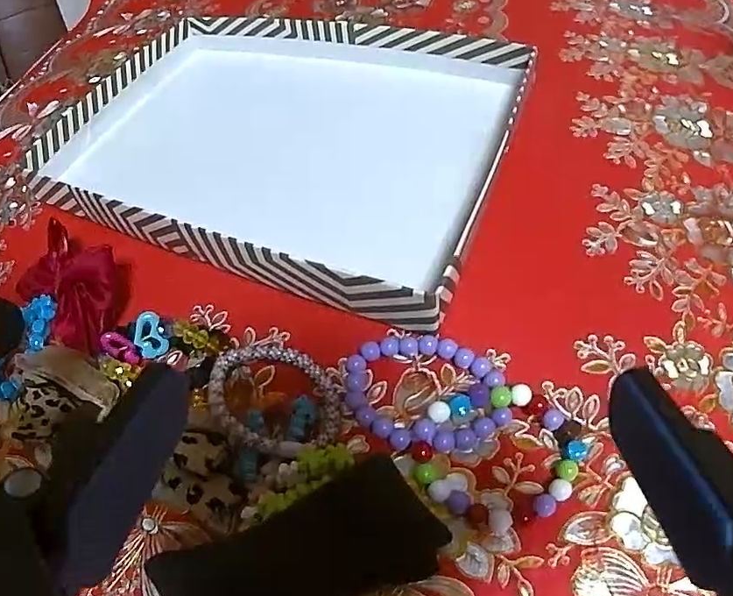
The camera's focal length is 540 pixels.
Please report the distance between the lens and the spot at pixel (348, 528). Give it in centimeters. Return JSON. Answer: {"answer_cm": 18.2}
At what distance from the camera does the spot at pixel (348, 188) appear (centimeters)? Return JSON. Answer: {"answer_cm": 32.1}
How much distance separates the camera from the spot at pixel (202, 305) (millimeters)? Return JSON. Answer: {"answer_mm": 285}
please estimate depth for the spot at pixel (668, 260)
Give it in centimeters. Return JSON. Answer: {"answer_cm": 26.1}
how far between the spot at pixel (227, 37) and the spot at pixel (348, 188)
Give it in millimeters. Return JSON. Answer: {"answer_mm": 239}
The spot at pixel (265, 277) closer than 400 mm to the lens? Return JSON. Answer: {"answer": true}
